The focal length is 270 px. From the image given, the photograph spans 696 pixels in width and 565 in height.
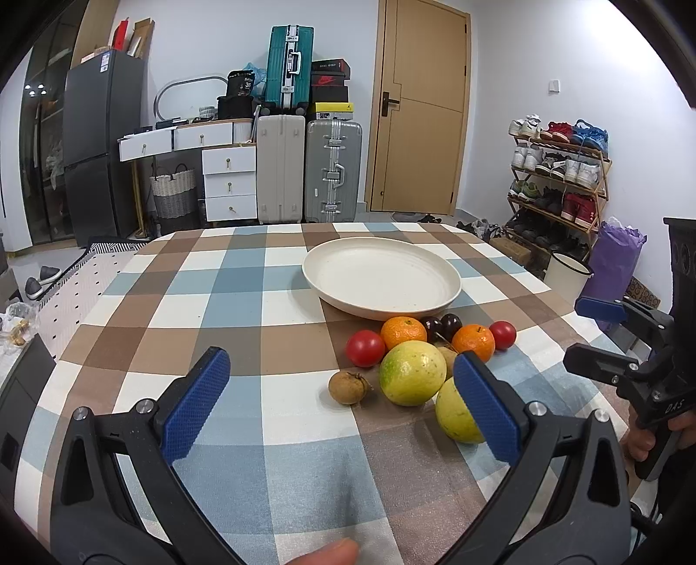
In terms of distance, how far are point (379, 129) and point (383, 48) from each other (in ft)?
3.129

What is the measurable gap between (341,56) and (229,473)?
2979mm

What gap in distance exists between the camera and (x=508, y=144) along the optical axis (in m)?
2.087

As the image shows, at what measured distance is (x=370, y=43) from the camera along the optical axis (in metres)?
1.975

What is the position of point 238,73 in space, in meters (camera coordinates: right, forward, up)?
(-0.819, 1.594, 1.609)

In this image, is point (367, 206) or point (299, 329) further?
point (367, 206)

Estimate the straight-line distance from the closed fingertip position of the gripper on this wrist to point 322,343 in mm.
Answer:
174

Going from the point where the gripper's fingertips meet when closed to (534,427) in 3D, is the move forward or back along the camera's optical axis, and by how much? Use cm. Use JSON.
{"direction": "back", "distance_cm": 8.1}

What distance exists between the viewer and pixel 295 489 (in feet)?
0.482

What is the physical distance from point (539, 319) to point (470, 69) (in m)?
3.347

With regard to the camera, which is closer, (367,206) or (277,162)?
(277,162)

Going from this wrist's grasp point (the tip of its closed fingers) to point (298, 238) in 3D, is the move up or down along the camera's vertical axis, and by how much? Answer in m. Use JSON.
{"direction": "up", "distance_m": 0.109}

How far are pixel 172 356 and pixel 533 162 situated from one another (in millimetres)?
2159

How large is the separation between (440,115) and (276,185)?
6.604ft

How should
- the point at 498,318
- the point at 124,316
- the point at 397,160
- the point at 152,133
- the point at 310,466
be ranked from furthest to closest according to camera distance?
the point at 397,160 > the point at 152,133 > the point at 498,318 > the point at 124,316 > the point at 310,466

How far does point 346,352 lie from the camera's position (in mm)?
267

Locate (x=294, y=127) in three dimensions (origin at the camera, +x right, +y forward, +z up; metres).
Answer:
(-0.344, 1.789, 1.093)

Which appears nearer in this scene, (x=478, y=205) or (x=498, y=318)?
(x=498, y=318)

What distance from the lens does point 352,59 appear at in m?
2.052

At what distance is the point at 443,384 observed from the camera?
8.01 inches

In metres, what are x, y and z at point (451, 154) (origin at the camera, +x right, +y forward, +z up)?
(1.308, 2.736, 1.399)

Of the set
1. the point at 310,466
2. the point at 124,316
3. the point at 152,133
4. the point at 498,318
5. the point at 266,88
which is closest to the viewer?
the point at 310,466

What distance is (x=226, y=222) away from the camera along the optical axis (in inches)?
80.87

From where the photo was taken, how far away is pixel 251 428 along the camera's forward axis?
19.1 cm

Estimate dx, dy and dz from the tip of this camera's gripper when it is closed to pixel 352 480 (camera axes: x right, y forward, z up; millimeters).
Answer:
(9, 26, -122)

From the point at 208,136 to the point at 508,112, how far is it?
2771mm

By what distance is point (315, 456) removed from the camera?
0.174 meters
